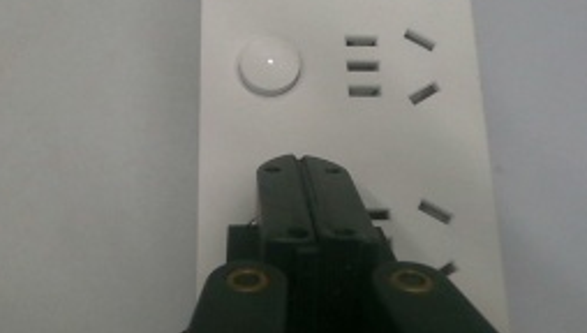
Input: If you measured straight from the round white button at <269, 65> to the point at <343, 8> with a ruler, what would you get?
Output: It comes to 2.5 cm.
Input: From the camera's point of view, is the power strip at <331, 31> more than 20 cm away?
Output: nope
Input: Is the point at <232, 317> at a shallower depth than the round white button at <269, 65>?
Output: yep
